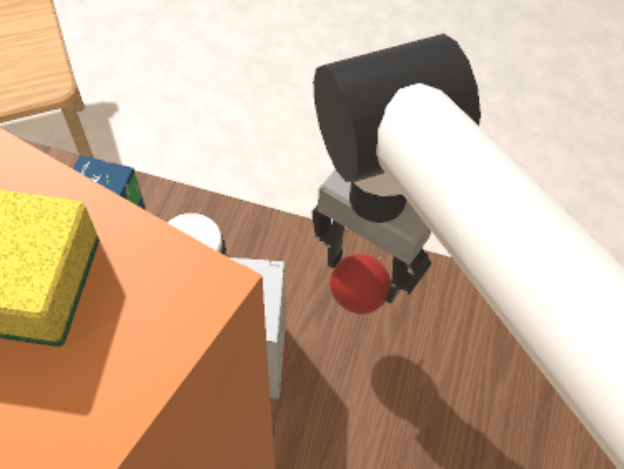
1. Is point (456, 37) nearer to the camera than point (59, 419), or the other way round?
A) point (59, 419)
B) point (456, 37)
A
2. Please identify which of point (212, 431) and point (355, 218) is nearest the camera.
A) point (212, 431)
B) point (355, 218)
A
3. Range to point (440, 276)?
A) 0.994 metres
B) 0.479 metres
A
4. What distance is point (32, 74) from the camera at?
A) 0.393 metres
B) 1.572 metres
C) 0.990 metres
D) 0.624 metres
B
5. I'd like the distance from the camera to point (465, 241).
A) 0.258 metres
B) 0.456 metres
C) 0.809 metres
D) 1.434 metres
B
